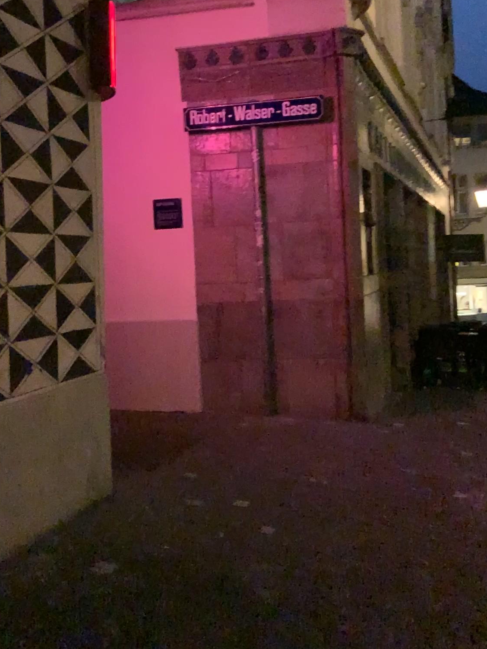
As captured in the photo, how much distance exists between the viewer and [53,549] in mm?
3299

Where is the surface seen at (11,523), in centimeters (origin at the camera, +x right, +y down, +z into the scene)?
(-109, 94, 327)

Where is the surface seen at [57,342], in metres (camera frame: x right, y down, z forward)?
(-1.00, 0.10, 3.67)

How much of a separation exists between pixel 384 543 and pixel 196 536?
36.1 inches

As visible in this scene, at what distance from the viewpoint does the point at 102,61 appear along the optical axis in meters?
4.02

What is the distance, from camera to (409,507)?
12.8 ft

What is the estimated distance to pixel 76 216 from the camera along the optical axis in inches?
151

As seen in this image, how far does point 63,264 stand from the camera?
371 centimetres

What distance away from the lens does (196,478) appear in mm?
4433

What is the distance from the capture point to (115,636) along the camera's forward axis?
2.57 meters

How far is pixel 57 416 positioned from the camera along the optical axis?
12.0ft

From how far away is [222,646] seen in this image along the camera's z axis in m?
2.49

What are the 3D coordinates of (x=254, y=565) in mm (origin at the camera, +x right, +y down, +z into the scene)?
(47, 1079, 3159)
